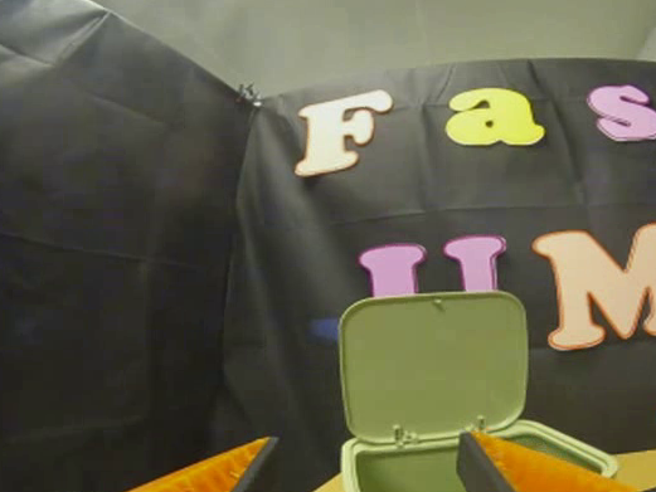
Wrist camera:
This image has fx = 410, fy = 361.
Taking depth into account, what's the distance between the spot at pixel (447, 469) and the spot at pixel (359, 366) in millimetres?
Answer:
My estimate is 160 mm.
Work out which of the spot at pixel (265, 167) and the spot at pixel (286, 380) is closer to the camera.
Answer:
The nearer one is the spot at pixel (286, 380).
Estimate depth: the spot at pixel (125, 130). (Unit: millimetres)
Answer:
Maybe 762 mm.
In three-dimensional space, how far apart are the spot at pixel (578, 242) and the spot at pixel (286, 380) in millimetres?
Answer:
Roughly 741 mm in a straight line.
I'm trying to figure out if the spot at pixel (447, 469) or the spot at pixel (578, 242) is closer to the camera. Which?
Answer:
The spot at pixel (447, 469) is nearer.
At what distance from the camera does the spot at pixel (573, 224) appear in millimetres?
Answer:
Close to 698 mm.
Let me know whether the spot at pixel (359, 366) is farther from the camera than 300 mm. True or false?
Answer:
True.
